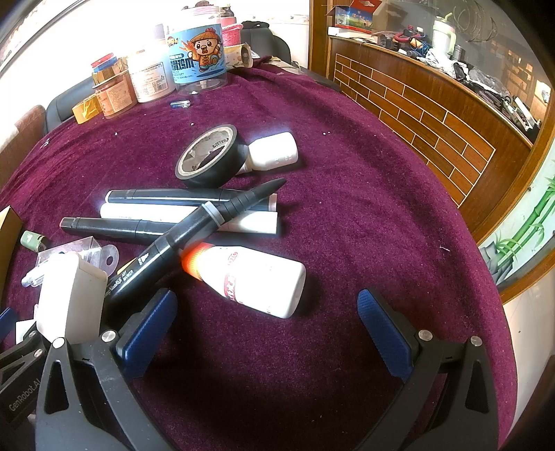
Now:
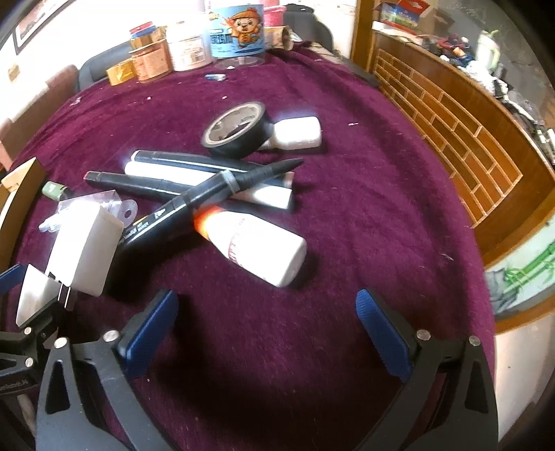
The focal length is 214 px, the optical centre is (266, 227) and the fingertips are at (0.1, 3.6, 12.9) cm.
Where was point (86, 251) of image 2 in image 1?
[73, 308]
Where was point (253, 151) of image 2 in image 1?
[230, 177]
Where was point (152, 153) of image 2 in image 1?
[126, 192]
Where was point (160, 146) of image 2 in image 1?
[133, 183]
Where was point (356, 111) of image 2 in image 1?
[326, 119]
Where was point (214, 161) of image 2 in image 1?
[192, 193]
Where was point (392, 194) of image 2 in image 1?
[378, 197]
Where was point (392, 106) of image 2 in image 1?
[360, 109]
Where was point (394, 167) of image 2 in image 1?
[375, 170]
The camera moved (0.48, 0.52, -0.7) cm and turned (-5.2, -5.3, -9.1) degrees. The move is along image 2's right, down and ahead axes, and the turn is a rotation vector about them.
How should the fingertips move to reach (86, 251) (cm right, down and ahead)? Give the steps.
Same point in image 1: (73, 308)
Lens distortion: too large to triangulate
Depth by eye ~ 7.8 cm
Right of the camera ~ -9.0 cm
Down from the camera ~ 1.2 cm
From the fingertips = (right, down, depth) - fingertips = (-9.0, 1.2, 7.8) - (0.1, 3.6, 12.9) = (-9.1, -2.4, -5.1) cm
Between the fingers? no
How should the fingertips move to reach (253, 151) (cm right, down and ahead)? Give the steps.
Same point in image 1: (230, 177)
Lens distortion: small
With the camera's turn undone = (230, 177) rotated by (5.2, 5.3, 9.1) degrees = (259, 153)
Disparity in x = 259 - 253 = 6 px, too small to triangulate
Depth by eye ~ 14.8 cm
Right of the camera ~ -1.0 cm
Down from the camera ~ -5.5 cm
From the fingertips = (right, down, depth) - fingertips = (-1.0, -5.5, 14.8) - (0.1, 3.6, 12.9) = (-1.1, -9.1, 1.9) cm
Between the fingers? no
